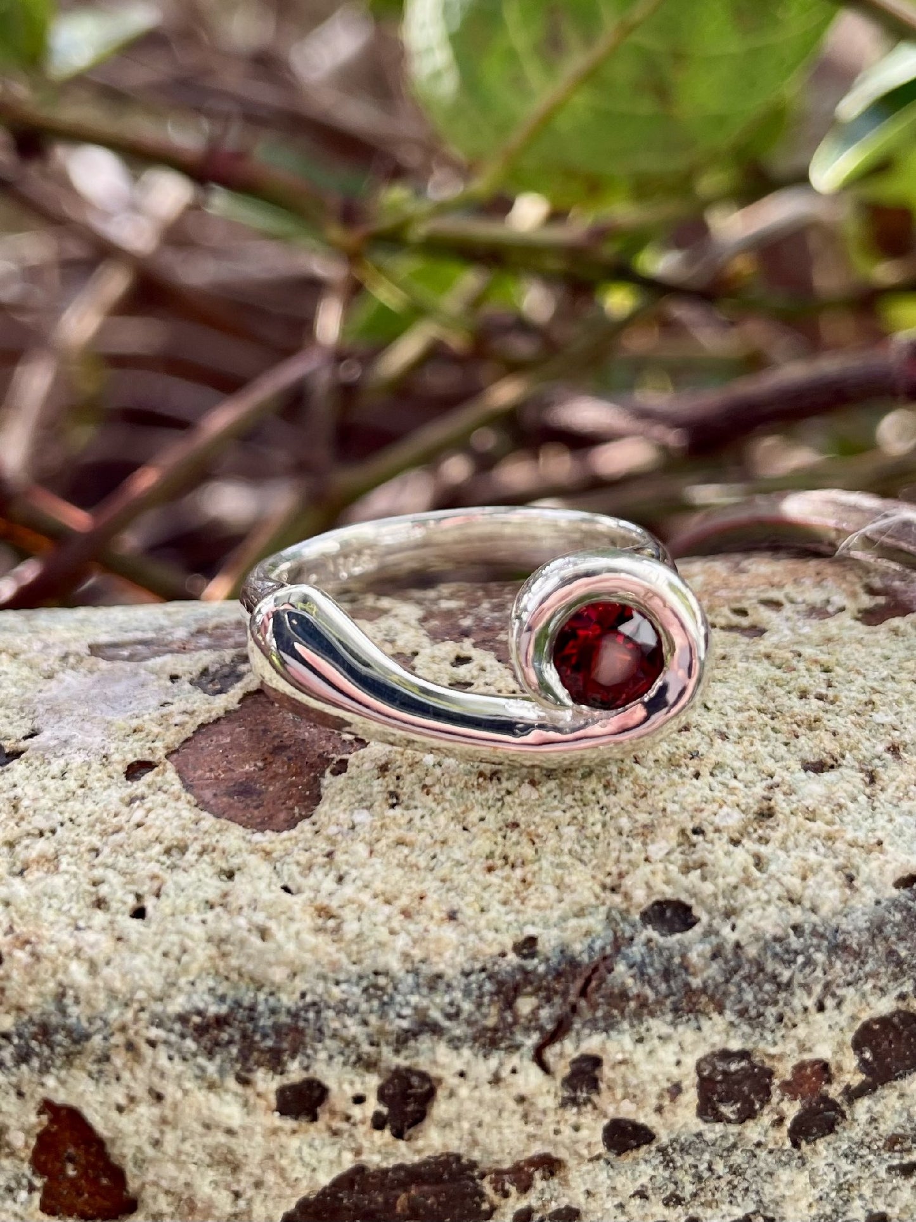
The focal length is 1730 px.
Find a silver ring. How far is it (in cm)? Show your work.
Pixel: (557, 635)
Edge pixels: (250, 623), (707, 645)
Size in pixels = √((707 − 250)² + (645 − 623)²) = 458 px
True size ≈ 2.0 cm
Depth = focal length × true size / size in pixels = 1730 × 2.0 / 458 = 7.6 cm
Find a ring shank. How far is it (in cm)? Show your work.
Pixel: (442, 546)
Edge pixels: (251, 572), (648, 532)
Size in pixels = √((648 − 251)² + (572 − 532)²) = 399 px
True size ≈ 2.2 cm
Depth = focal length × true size / size in pixels = 1730 × 2.2 / 399 = 9.5 cm
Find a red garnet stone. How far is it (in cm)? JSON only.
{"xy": [608, 655], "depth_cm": 7.9}
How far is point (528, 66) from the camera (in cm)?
10.4
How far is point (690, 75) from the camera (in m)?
0.10
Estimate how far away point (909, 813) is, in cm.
7.6
